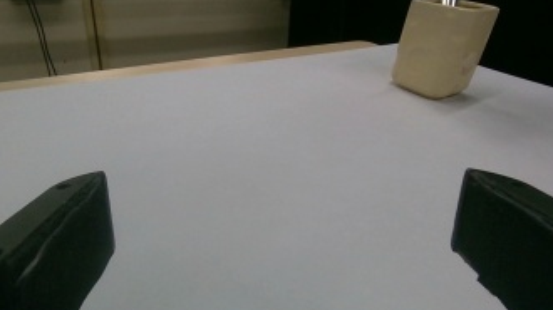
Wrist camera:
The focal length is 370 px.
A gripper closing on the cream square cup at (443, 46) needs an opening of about 9.8 centimeters.
